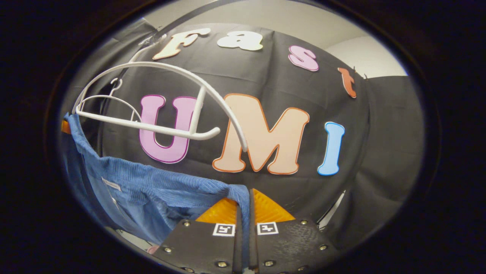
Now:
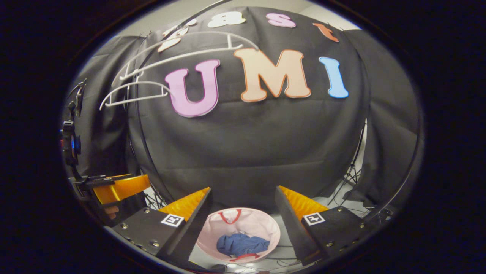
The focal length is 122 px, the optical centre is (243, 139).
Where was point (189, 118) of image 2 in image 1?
[152, 159]
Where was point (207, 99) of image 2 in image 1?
[175, 148]
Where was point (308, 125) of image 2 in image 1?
[280, 202]
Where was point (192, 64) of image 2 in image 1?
[172, 96]
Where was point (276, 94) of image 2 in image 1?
[256, 168]
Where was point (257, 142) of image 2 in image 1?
hidden
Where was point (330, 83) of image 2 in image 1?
[324, 158]
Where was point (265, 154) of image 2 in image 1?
hidden
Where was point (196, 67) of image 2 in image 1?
[174, 102]
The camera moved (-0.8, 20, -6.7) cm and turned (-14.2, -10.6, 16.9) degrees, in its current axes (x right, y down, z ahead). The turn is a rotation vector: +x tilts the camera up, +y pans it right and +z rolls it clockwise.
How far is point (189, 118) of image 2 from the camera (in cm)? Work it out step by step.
Same point in image 1: (152, 159)
Lens distortion: too large to triangulate
Depth: about 51.8 cm
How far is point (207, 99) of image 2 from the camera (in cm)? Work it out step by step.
Same point in image 1: (175, 148)
Lens distortion: too large to triangulate
Depth: about 48.9 cm
